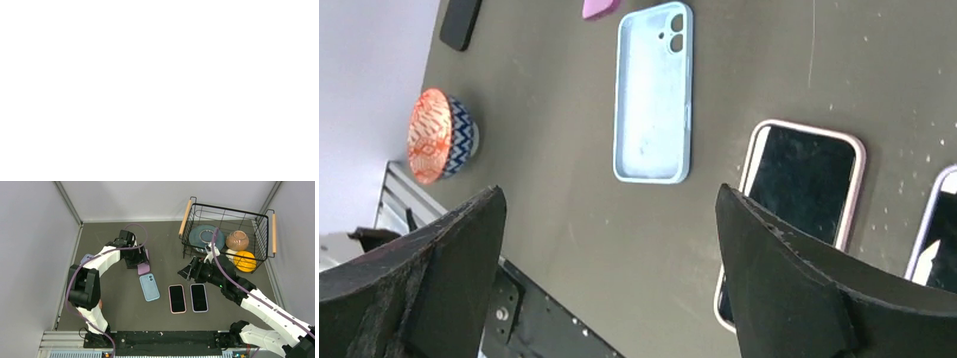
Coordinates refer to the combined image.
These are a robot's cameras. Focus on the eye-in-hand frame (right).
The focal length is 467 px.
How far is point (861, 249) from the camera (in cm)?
28.7
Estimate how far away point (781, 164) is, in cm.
31.5
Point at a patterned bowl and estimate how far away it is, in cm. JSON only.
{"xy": [441, 136], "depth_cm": 55.0}
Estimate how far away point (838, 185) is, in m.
0.288
